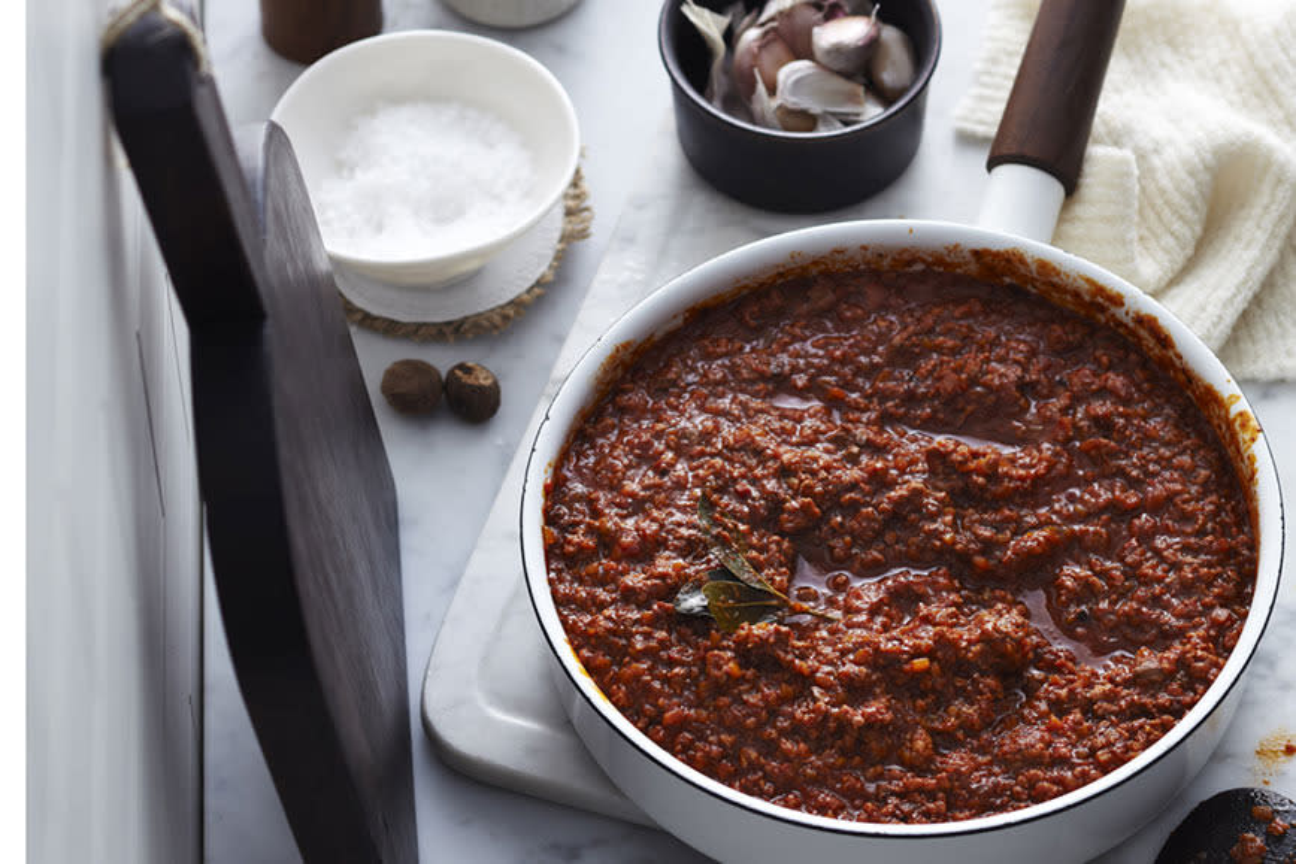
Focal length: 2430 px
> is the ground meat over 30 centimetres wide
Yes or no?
no
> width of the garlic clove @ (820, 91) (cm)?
1.7
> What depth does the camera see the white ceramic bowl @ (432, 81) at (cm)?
97.6
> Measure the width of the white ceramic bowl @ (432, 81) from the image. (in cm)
12.0
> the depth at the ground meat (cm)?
82.4
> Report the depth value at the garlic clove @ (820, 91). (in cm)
92.3
